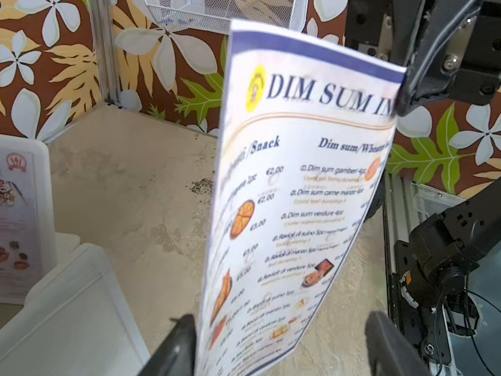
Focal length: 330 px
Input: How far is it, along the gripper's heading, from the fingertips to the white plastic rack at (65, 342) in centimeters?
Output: around 11.2 cm
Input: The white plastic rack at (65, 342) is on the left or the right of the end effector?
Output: left
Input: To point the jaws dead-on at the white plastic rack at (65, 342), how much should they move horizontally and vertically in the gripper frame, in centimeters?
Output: 18.5 cm to the left; 17.2 cm down
